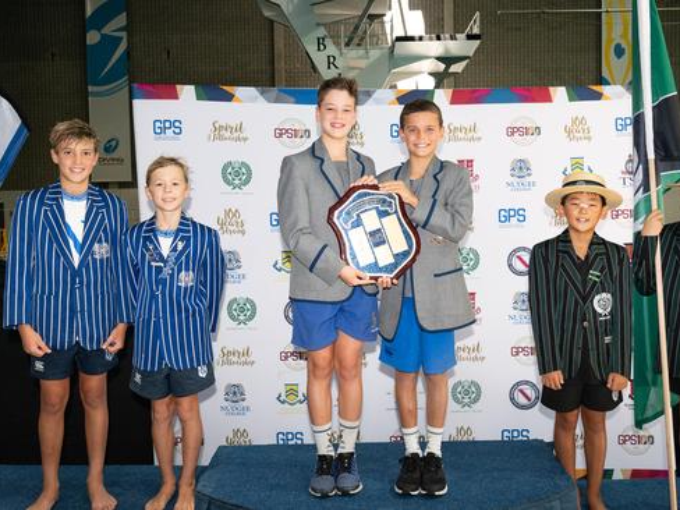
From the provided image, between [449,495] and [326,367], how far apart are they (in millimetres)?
636

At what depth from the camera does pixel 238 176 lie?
11.8 ft

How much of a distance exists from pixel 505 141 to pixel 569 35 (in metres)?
13.3

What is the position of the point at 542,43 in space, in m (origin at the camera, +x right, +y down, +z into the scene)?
(4.56, -4.75, 15.46)

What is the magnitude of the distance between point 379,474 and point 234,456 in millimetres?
660

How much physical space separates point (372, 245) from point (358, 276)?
0.15m

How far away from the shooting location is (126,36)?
15.7 metres

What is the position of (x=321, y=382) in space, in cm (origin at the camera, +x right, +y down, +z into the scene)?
(-7, 45, 248)

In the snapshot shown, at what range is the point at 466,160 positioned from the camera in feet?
11.7

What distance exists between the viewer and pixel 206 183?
3.58 meters

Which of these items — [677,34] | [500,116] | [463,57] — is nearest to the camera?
[500,116]

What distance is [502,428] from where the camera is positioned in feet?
11.8

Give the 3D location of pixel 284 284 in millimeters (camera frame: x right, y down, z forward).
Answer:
(-283, 155, 3640)

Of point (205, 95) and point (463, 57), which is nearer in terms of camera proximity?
point (205, 95)

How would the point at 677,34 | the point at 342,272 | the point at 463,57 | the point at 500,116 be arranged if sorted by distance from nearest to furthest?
1. the point at 342,272
2. the point at 500,116
3. the point at 463,57
4. the point at 677,34

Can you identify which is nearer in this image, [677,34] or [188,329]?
[188,329]

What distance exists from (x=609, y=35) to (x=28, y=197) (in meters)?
14.9

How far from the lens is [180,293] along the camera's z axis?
2.65 meters

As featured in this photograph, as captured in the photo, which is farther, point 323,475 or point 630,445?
point 630,445

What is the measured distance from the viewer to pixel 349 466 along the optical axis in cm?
252

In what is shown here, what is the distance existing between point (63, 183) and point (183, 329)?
72 cm

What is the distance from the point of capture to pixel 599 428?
2682mm

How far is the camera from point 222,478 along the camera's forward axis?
270 cm
